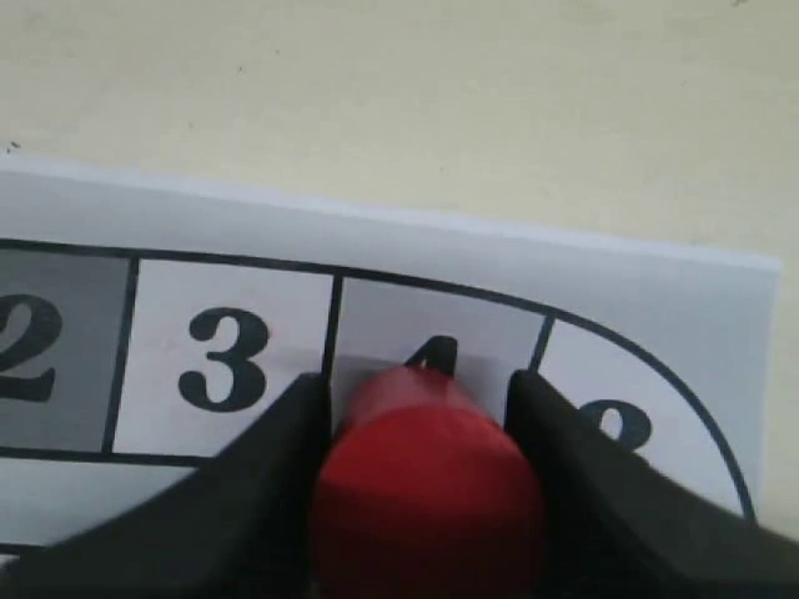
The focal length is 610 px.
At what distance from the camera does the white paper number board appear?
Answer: ~140mm.
